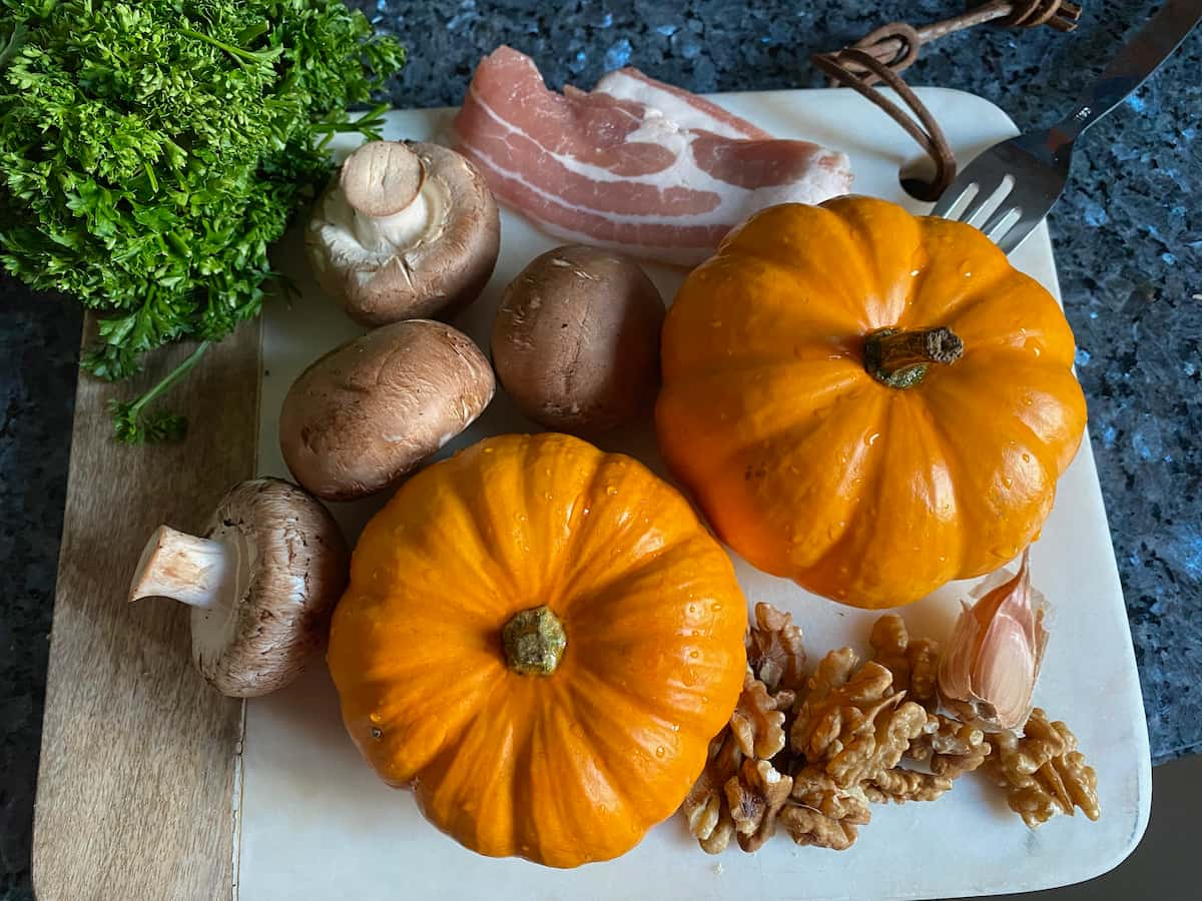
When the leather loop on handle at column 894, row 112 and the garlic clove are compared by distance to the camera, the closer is the garlic clove.
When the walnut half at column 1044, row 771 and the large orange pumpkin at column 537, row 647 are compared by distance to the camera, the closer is the large orange pumpkin.
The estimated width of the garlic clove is 0.022 m.
